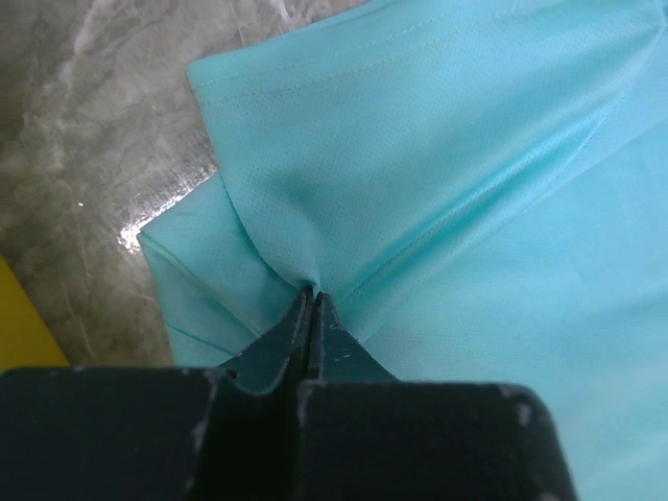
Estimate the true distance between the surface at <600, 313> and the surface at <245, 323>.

6.2 inches

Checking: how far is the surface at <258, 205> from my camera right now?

5.8 inches

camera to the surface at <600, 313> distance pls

7.2 inches

